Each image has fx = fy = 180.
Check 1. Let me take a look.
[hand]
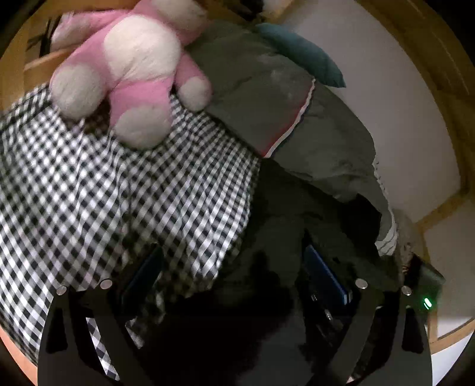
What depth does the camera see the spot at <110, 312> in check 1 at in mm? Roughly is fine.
Looks like 52 mm.
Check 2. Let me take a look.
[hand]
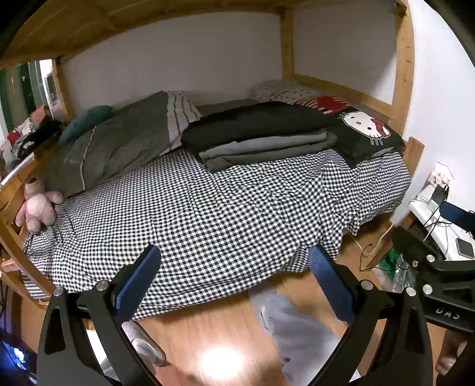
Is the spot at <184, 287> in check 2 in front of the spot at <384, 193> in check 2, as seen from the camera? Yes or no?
Yes
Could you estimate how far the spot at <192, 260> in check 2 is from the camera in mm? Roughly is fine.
Maybe 700 mm.
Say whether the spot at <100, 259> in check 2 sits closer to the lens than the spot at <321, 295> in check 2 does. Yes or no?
Yes
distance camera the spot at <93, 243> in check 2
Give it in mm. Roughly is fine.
727 mm.
